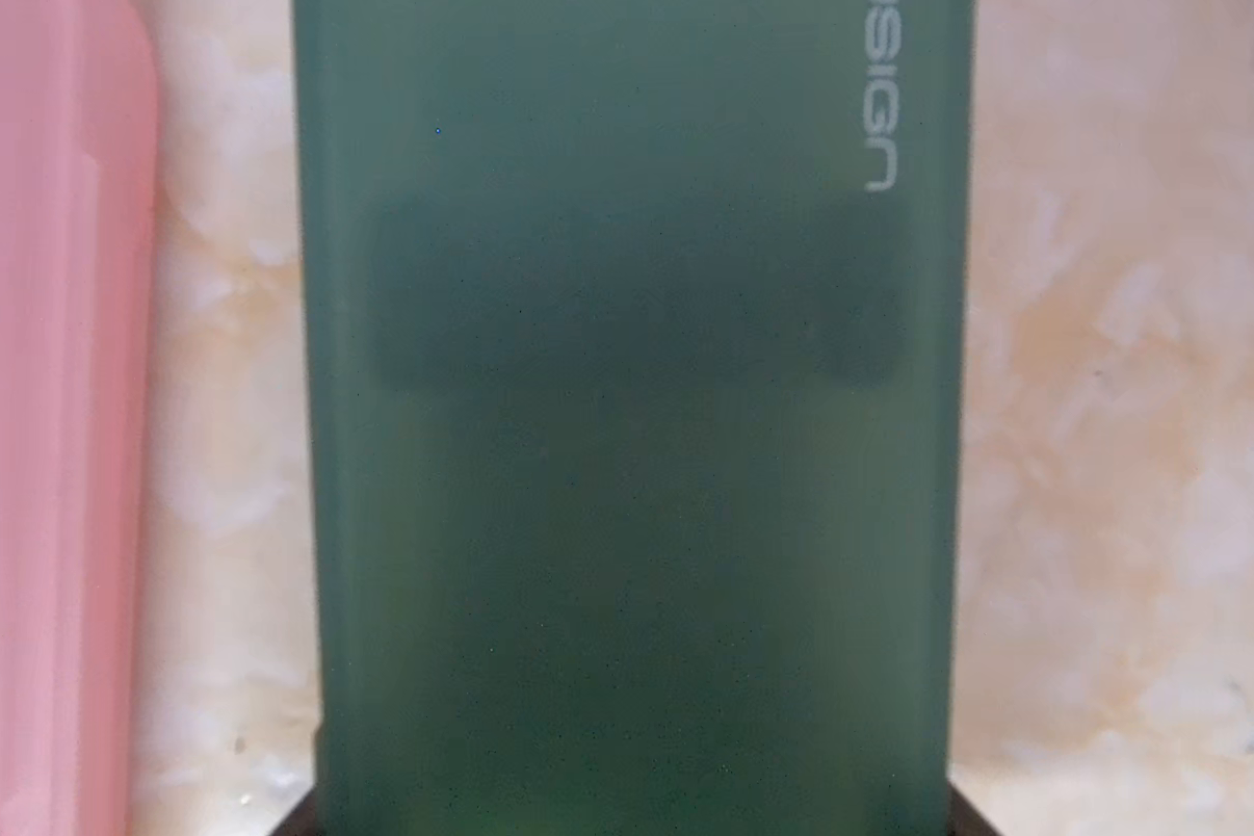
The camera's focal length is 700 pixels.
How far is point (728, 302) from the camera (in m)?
0.08
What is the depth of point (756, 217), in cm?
7.6
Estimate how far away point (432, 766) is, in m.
0.08
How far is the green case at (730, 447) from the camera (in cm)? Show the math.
Real span ≈ 7.3 cm
Edge pixels: (313, 447), (957, 447)
Span in pixels = 957 - 313 = 644 px
Depth = focal length × real span / span in pixels = 700 × 7.3 / 644 = 7.9 cm
